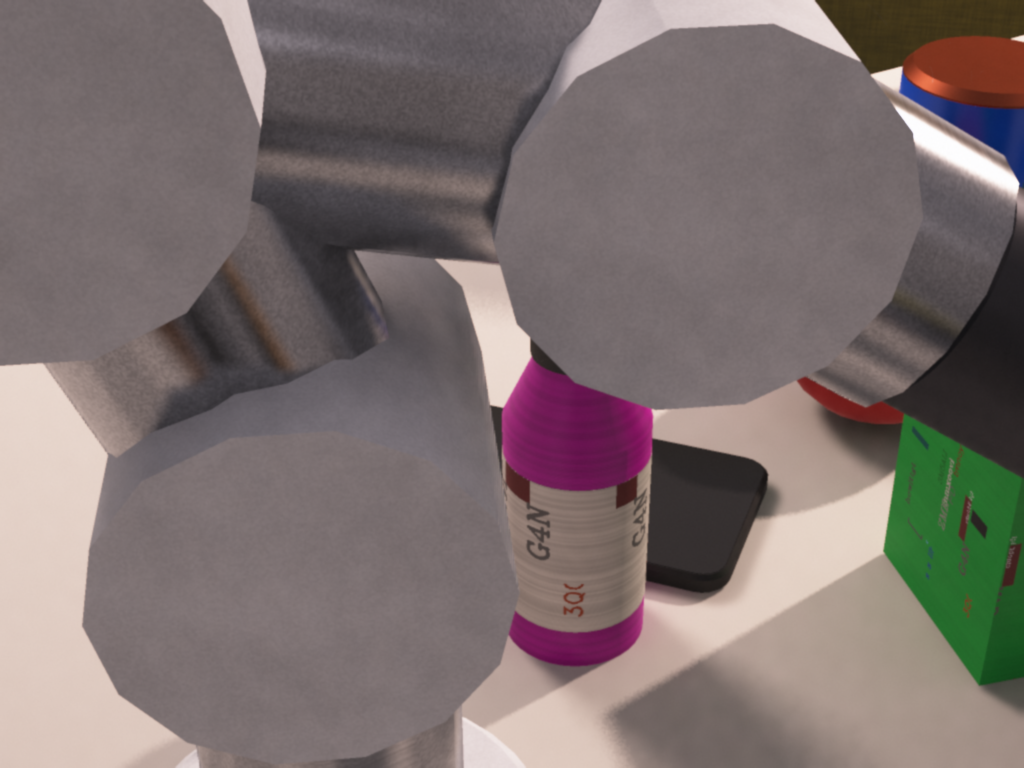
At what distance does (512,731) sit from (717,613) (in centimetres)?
9.0

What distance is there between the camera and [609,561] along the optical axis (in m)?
0.503

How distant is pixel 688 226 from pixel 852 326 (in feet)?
0.145

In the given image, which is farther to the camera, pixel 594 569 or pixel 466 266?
pixel 466 266

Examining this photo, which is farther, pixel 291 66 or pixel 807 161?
pixel 807 161

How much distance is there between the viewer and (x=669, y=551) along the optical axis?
56.2 centimetres

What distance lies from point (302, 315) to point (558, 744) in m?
0.231

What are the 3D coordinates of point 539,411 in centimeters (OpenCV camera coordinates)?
(0.8, 0.8, 48.1)

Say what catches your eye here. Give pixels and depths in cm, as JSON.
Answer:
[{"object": "bottle", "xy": [575, 515], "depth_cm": 49.1}]

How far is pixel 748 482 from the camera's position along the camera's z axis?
59.6 cm

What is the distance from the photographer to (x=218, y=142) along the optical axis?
262 millimetres

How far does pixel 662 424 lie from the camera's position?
0.644m

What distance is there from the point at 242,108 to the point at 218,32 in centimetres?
1.3

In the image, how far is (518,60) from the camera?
11.97 inches

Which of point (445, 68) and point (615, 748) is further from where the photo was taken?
point (615, 748)

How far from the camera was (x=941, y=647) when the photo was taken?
531mm

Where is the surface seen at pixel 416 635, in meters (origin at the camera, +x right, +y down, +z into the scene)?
(-0.019, 0.051, 0.324)

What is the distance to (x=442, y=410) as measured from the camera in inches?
12.70
